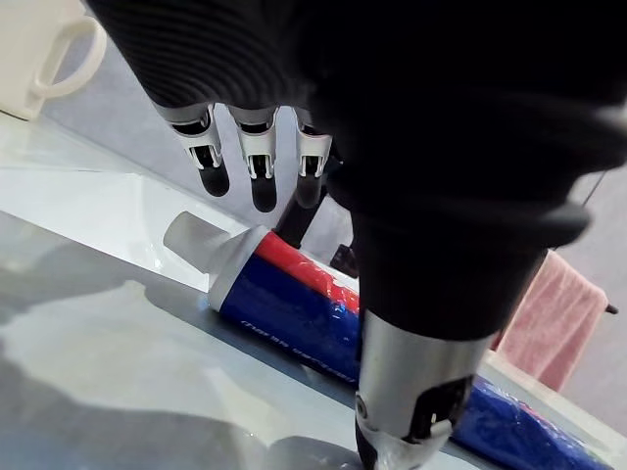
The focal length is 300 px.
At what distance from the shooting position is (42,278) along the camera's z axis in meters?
0.114

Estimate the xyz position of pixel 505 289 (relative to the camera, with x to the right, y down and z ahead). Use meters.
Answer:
(0.037, 0.009, 0.061)

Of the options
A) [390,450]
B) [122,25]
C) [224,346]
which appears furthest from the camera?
[224,346]

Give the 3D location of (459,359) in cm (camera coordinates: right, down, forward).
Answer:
(3.0, 2.5, 6.4)

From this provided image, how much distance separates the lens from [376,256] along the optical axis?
0.197 feet

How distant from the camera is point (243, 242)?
5.87 inches

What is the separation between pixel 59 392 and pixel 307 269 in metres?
0.100

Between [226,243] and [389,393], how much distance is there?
0.351 feet

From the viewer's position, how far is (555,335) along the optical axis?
742 mm

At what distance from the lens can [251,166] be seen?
0.531ft

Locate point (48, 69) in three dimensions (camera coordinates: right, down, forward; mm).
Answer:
(-305, -195, 323)

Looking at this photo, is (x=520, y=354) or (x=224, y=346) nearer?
(x=224, y=346)

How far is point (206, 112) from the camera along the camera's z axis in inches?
4.40

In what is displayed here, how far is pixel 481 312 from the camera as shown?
6.1 cm

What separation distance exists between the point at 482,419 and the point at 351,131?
156 millimetres

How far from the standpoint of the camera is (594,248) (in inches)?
28.28

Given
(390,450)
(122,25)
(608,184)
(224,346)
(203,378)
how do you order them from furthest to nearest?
(608,184)
(224,346)
(203,378)
(390,450)
(122,25)

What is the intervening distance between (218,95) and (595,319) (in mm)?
1030

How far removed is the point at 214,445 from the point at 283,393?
0.148ft

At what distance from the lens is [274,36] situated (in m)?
0.056

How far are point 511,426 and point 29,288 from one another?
0.703ft

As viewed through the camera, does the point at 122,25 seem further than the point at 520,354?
No
